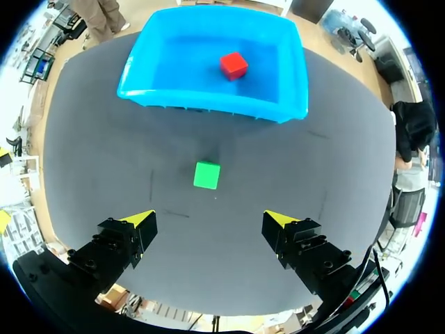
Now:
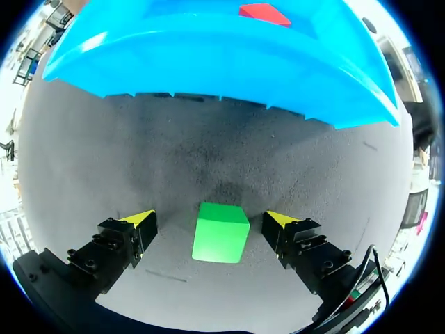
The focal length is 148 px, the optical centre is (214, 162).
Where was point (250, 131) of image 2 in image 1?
[224, 126]
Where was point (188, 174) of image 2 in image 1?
[193, 147]
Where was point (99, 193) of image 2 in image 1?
[140, 160]
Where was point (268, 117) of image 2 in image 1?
[233, 119]
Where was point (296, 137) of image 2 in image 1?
[250, 129]
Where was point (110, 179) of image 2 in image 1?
[149, 152]
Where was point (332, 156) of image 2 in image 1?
[276, 140]
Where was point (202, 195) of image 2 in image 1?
[200, 157]
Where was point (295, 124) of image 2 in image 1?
[249, 122]
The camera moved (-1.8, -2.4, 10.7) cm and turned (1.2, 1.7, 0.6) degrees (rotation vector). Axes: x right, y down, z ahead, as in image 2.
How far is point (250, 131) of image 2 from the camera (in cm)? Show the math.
Same point in image 1: (224, 126)
Lens distortion: small
Corrected for the turn = (224, 126) rotated by (-1.2, -1.7, -0.6) degrees = (219, 129)
Shift in x = 219 - 250 = -31 px
Pixels from centre = 219 - 214 = 5 px
Depth = (focal length * move right - pixels from centre * move ahead) / shift = (148 * (-1.8) - 5 * 10.7) / (-31) = (-266.4 - 53.5) / (-31) = -319.9 / (-31) = 10.3 cm
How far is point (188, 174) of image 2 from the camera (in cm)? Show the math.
Same point in image 1: (193, 147)
Lens distortion: small
Corrected for the turn = (193, 147) rotated by (-1.2, -1.7, -0.6) degrees = (188, 150)
Shift in y = 150 - 174 = -24 px
Pixels from centre = 150 - 162 = -12 px
Depth = (focal length * move down - pixels from centre * move ahead) / shift = (148 * (-2.4) - (-12) * 10.7) / (-24) = (-355.2 - (-128.4)) / (-24) = -226.8 / (-24) = 9.5 cm
